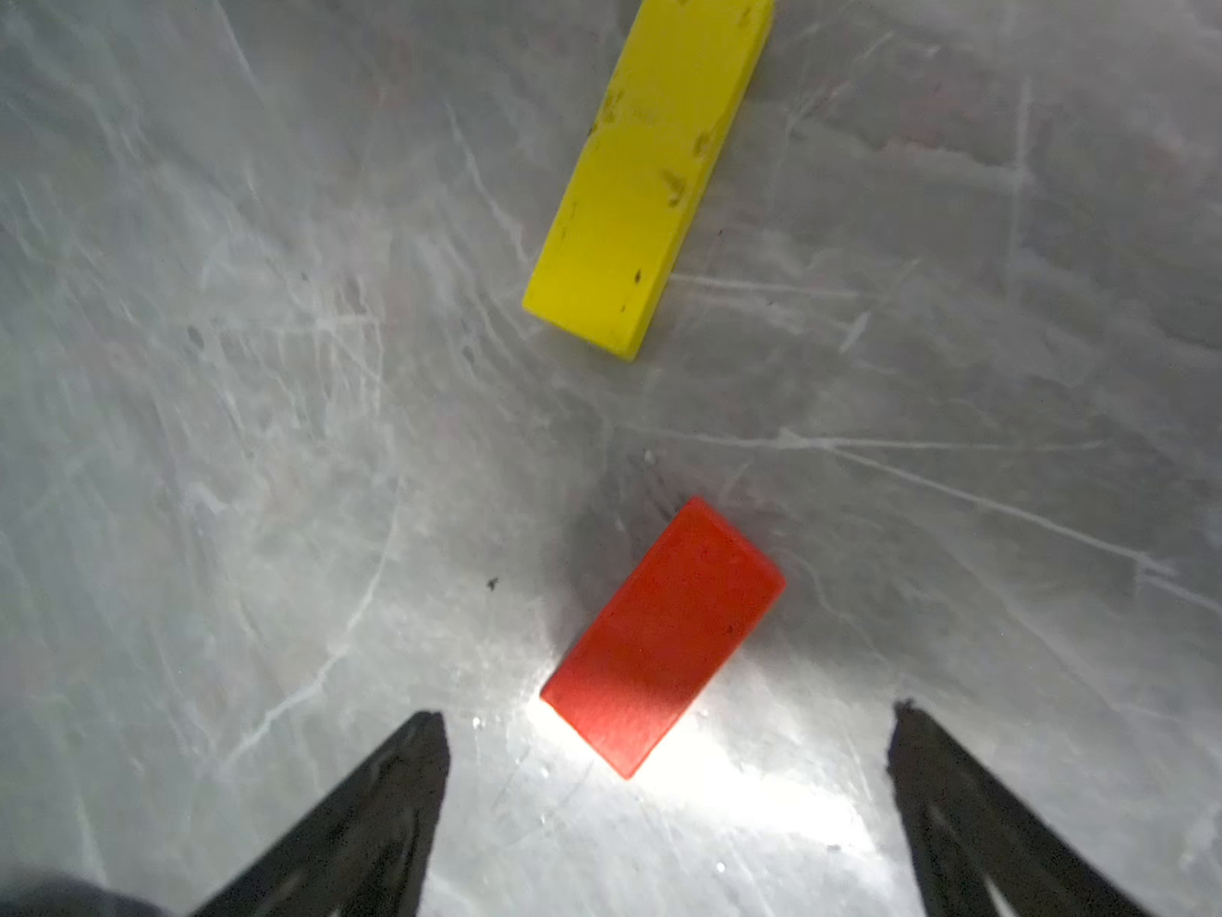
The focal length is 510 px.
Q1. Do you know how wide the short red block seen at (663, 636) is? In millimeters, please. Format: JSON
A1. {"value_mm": 29}

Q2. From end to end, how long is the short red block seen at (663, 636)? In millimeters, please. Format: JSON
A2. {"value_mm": 59}

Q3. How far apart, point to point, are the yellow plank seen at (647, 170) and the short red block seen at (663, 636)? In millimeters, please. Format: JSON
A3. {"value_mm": 103}

